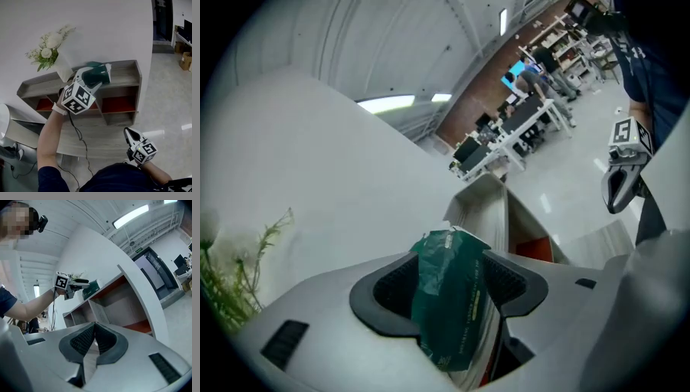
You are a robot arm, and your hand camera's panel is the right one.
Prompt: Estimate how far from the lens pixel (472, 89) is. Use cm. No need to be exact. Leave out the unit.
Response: 323

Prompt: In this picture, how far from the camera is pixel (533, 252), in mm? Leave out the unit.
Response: 318

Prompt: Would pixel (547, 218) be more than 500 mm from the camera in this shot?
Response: Yes.

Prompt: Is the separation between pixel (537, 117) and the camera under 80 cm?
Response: No.

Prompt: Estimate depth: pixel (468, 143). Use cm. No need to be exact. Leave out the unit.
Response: 216

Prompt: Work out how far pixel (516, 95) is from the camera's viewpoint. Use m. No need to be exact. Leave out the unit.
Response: 2.63

